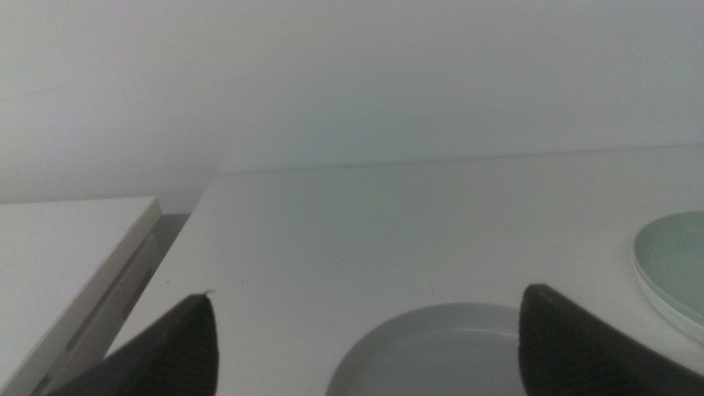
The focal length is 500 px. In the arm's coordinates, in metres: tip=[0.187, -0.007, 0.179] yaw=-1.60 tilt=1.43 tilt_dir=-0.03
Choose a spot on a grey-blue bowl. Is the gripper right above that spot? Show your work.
Grey-blue bowl: pixel (441, 347)
Spot straight below the gripper: below the image
Error right in the image ≈ 0.053 m
Error up in the image ≈ 0.165 m
Image right, in the arm's axes = (cos(yaw), sin(yaw)) = (cos(-1.60), sin(-1.60)) = (-0.029, -1.000)
Image up, in the arm's axes = (-sin(yaw), cos(yaw)) = (1.000, -0.029)
Move = error right × image right + error up × image up = 0.053 × (-0.029, -1.000) + 0.165 × (1.000, -0.029) = (0.163, -0.058) m
Goal = tip + move = (0.187, -0.007) + (0.163, -0.058) = (0.350, -0.065) m
Distance to move = √(0.163² + (-0.058)²) = 0.173 m
Lined up (within 0.02 m)? 0.173 ≥ 0.02, so no
